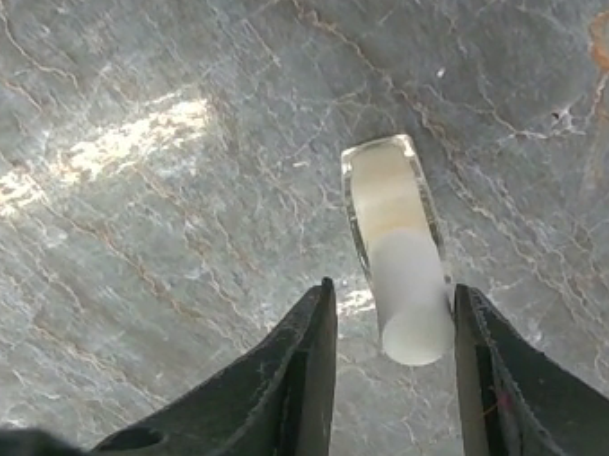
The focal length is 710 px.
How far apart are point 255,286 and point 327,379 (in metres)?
0.079

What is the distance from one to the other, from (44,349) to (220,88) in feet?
0.316

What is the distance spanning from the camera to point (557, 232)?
20.7cm

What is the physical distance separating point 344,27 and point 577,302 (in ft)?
0.385

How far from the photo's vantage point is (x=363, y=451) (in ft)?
0.805

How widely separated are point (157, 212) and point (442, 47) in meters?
0.089

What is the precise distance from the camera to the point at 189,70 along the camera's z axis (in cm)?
18.0

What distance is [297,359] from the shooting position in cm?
10.6

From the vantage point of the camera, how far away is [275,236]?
0.204 m

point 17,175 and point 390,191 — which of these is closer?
point 390,191

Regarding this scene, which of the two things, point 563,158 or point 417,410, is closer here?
point 563,158

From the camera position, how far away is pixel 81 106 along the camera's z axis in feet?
0.603

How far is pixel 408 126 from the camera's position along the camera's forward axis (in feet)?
0.620

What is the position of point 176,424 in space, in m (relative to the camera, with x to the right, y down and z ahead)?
(-0.014, 0.022, 0.084)

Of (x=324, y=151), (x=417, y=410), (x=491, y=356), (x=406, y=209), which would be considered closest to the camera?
(x=491, y=356)

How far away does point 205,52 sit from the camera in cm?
17.8

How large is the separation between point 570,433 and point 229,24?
13.3 cm

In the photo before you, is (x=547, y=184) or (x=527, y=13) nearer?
(x=527, y=13)

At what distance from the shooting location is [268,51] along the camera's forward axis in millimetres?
178

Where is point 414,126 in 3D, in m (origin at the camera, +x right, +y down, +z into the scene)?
(0.030, -0.028, 0.189)

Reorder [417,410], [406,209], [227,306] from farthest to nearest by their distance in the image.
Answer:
[417,410], [227,306], [406,209]

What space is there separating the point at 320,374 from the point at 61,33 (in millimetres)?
108

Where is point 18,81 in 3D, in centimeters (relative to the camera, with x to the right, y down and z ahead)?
(-6.9, -3.6, 18.0)
